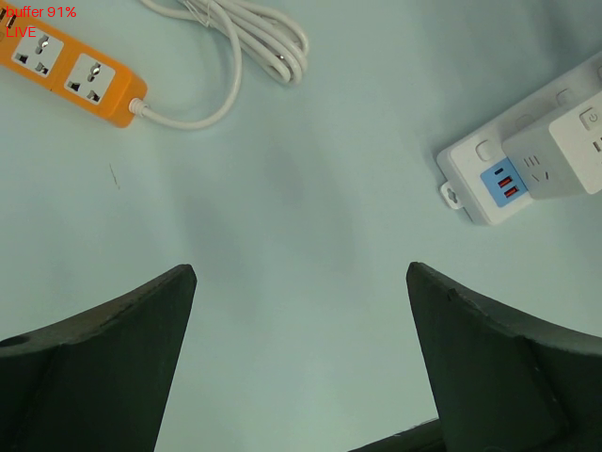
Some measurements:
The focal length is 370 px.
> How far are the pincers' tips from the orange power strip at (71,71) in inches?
11.3 inches.
